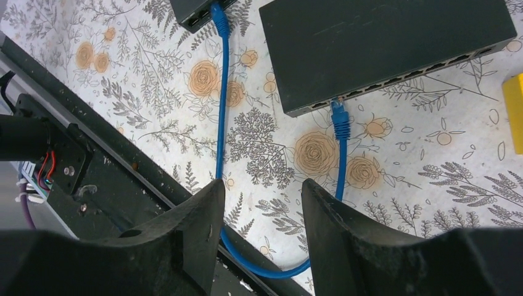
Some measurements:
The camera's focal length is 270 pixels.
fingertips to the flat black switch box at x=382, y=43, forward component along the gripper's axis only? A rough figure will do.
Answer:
4 in forward.
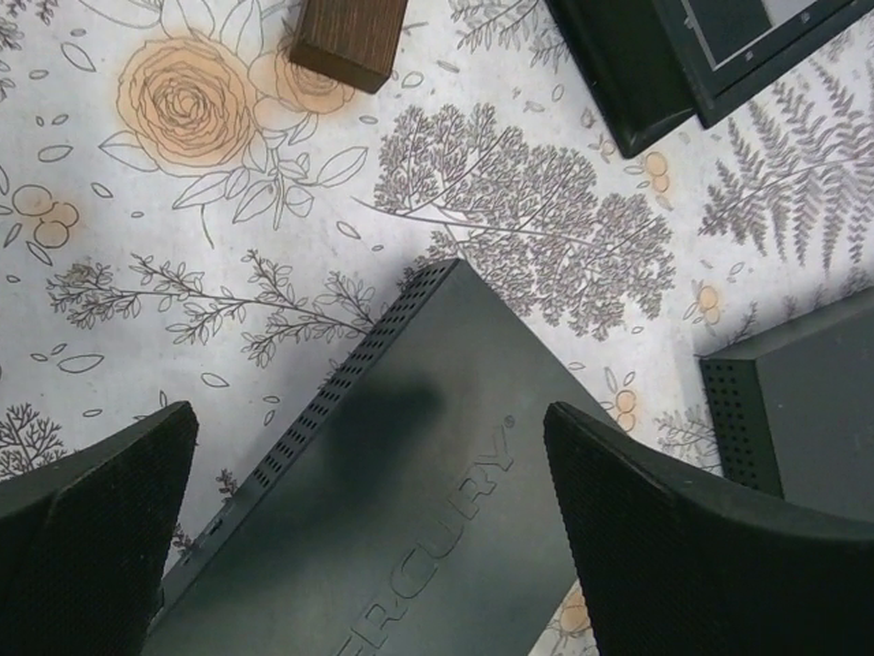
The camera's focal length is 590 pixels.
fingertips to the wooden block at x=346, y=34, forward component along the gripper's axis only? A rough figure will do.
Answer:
4 in forward.
